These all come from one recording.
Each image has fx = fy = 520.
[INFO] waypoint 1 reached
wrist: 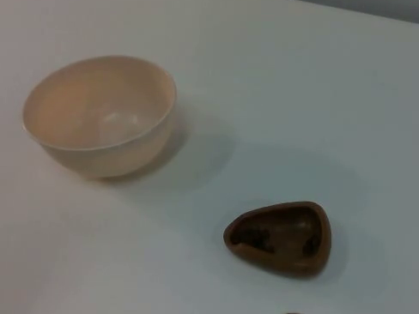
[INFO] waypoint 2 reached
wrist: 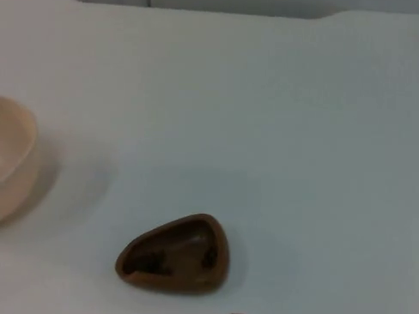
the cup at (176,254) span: 9.4 centimetres
